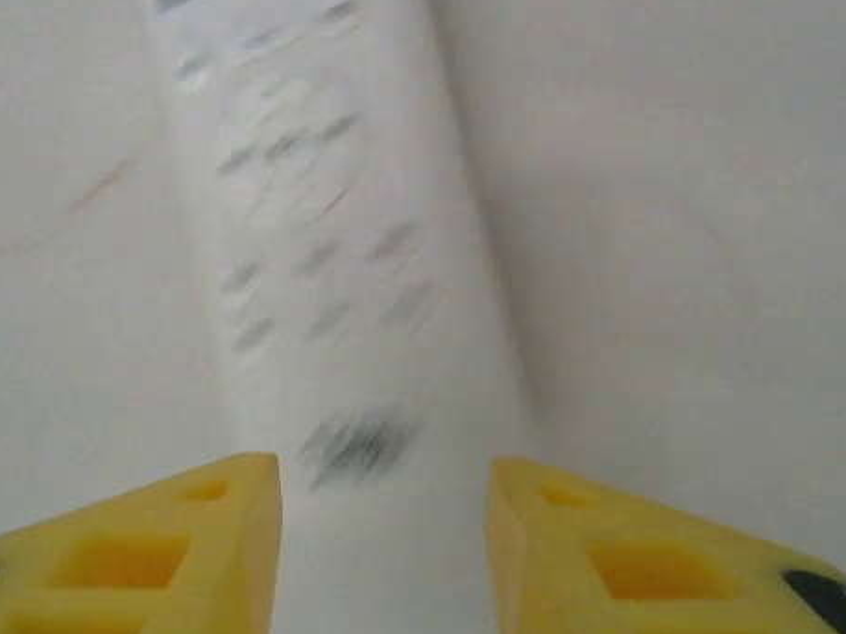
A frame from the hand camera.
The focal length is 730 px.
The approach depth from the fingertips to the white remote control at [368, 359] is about 0.04 m.
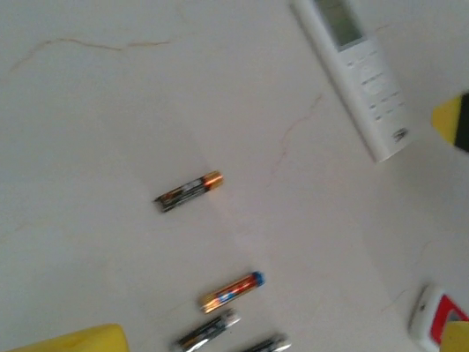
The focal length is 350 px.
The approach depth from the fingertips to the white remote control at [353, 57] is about 0.27 m.
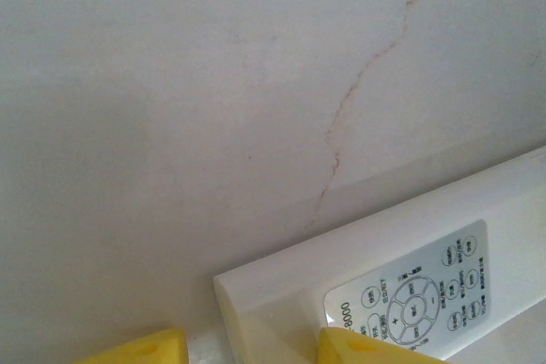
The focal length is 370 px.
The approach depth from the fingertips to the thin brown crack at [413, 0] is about 0.05 m.
